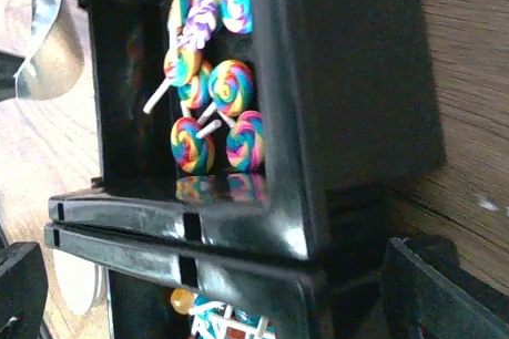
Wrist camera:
<question>am i left of the black divided tray at (x=335, y=50)
True or false?</question>
<answer>true</answer>
<question>how far forward along the tool axis is the rainbow lollipop at (x=182, y=61) relative to the finger tips
Give it in millimeters. Write numbers in words.</question>
<answer>one hundred twenty-three millimetres</answer>
<question>In this picture, how far from the camera is the black divided tray at (x=335, y=50)? Give it in millimeters. Write numbers in words.</question>
<answer>one hundred two millimetres</answer>
<question>What lateral offset do the fingertips have to make up to be aligned with the rainbow lollipop at (x=182, y=61)? Give it in millimeters. Write numbers in words.</question>
<answer>fourteen millimetres left</answer>
